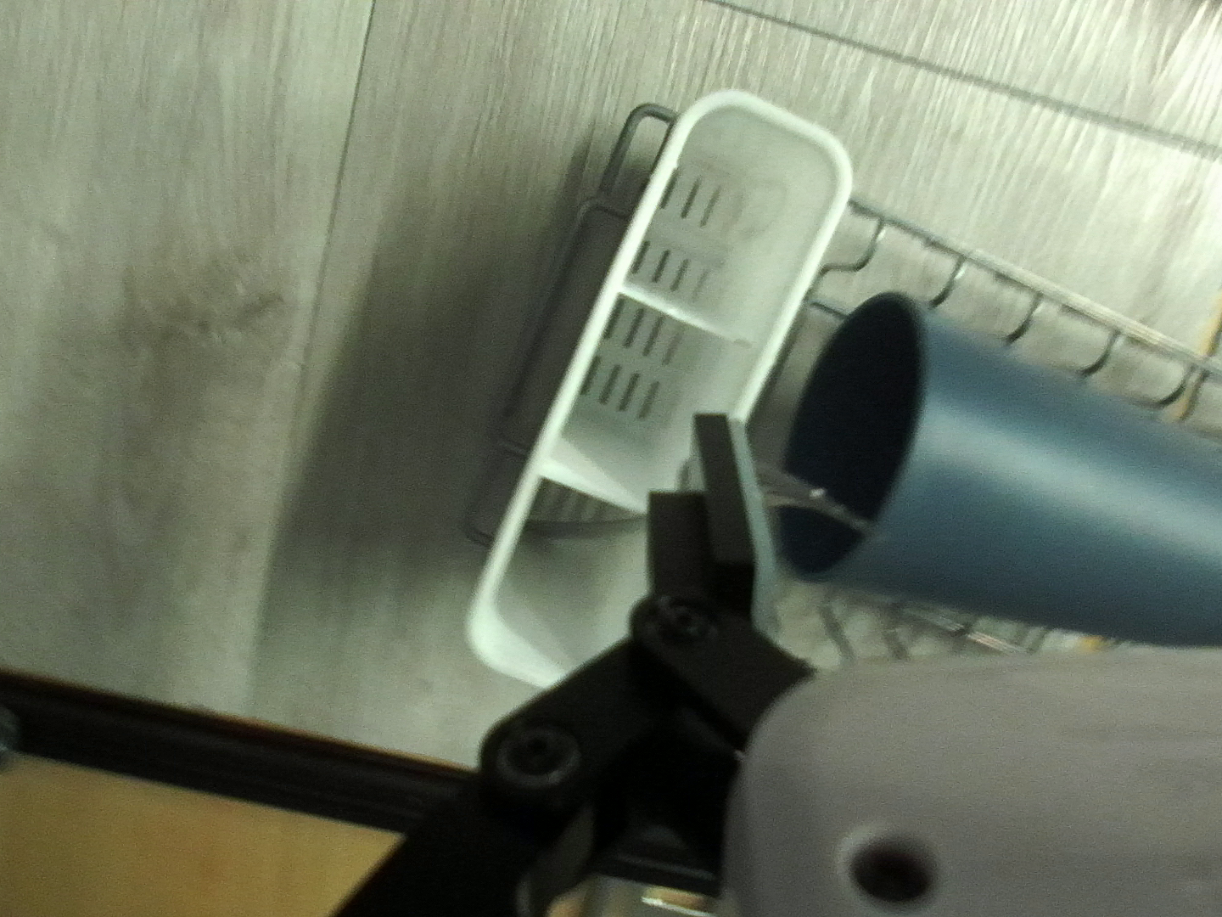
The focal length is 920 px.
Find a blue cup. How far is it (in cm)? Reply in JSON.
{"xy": [1062, 514], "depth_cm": 26.0}
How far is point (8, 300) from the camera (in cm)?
32.2
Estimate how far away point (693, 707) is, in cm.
9.7
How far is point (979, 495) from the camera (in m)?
0.251
